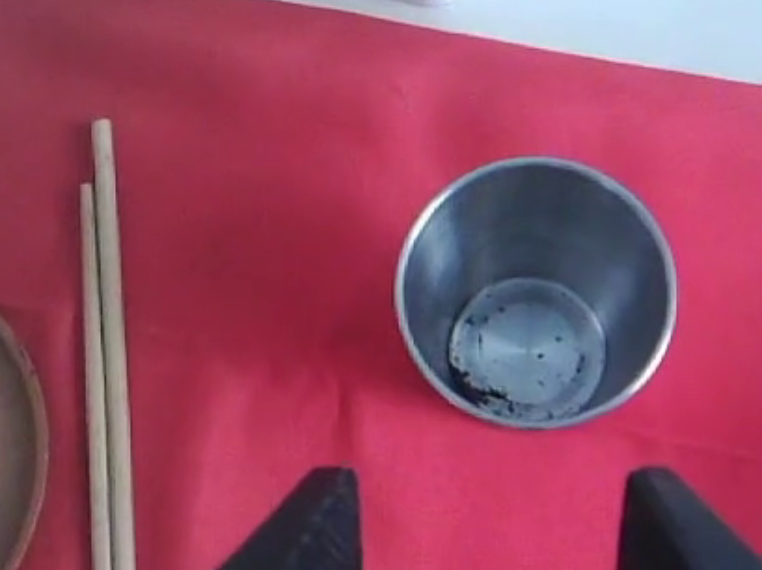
* **the steel cup at (x=535, y=295) from gripper fingertips:** 8 inches
